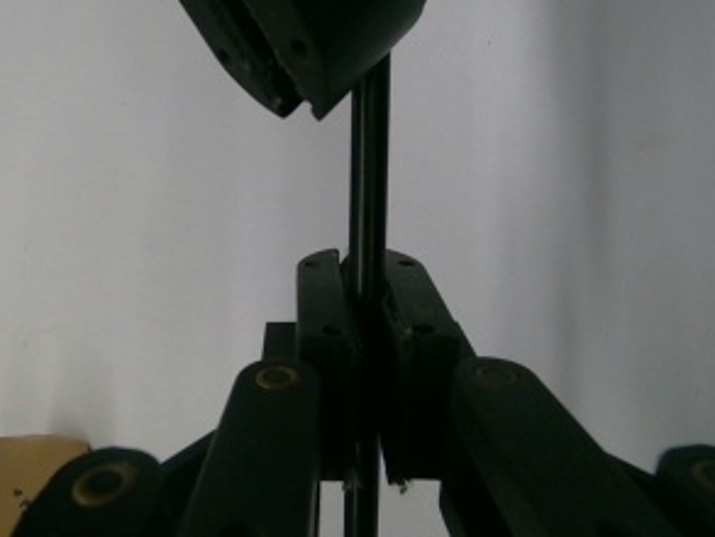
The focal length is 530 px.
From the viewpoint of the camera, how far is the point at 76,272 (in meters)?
0.282

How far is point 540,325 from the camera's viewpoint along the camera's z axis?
0.471 ft

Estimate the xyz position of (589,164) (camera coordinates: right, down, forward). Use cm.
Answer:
(5.8, -2.6, 14.0)

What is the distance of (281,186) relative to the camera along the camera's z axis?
19.8 cm

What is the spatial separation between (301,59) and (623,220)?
9.8cm

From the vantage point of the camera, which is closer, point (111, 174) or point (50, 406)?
point (111, 174)

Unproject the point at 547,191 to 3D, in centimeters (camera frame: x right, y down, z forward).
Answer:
(4.9, -2.0, 14.5)

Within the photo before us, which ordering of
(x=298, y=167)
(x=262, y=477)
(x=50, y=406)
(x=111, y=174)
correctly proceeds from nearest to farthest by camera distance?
(x=262, y=477) < (x=298, y=167) < (x=111, y=174) < (x=50, y=406)

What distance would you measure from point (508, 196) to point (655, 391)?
0.194 feet

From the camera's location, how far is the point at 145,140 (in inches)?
9.88

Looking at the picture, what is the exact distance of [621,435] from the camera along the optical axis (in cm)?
13.2

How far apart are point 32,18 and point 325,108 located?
1.208 ft

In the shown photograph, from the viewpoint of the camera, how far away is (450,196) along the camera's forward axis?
16.0 cm

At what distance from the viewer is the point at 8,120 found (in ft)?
1.140

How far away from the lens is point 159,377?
0.233 m

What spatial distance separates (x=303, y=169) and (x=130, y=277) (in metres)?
0.116

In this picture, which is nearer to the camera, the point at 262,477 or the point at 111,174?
the point at 262,477

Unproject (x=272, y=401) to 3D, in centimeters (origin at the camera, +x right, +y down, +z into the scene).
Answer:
(-1.1, 1.7, 6.5)

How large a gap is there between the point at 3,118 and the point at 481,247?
0.366 m

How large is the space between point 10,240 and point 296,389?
0.351 meters

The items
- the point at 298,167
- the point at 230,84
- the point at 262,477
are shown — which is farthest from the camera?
the point at 230,84

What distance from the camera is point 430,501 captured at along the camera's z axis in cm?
15.6

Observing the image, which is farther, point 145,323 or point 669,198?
point 145,323
